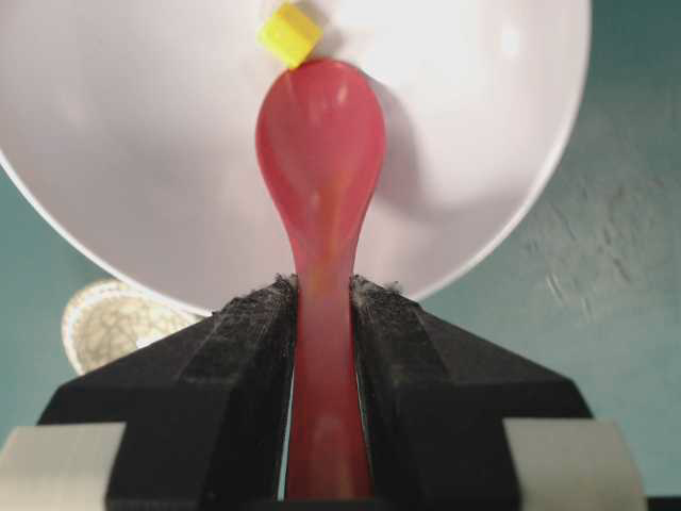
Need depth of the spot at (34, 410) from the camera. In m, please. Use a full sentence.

The depth of the spot at (34, 410) is 0.335 meters.

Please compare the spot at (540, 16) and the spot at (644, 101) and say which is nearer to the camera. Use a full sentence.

Looking at the spot at (540, 16) and the spot at (644, 101), what sits nearer the lens is the spot at (540, 16).

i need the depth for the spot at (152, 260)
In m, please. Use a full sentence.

The z-distance from the camera to the spot at (152, 260) is 0.212 meters.

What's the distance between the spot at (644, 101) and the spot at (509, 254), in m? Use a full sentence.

The straight-line distance between the spot at (644, 101) and the spot at (509, 254) is 0.072 meters.

